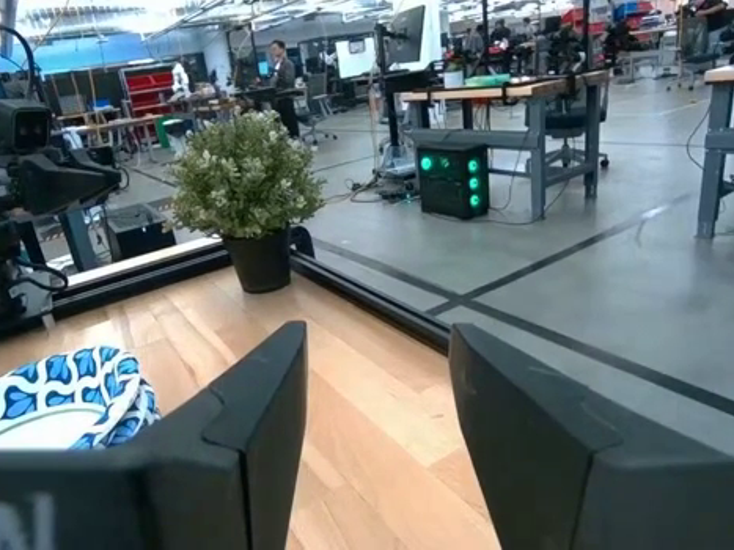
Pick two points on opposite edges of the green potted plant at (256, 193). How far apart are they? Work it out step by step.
True size ≈ 14.8 cm
Endpoints: (217, 233), (303, 147)
Size in the image = √((303 - 217)² + (233 - 147)²) = 122 px
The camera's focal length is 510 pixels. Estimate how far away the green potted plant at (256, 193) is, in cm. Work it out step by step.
Depth = focal length × true size / size in the image = 510 × 14.8 / 122 = 61.9 cm
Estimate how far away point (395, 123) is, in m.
4.429
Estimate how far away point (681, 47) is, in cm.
470.2
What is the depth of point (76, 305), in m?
0.688
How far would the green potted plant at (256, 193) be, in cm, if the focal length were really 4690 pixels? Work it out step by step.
Depth = focal length × true size / size in the image = 4690 × 14.8 / 122 = 569.0 cm
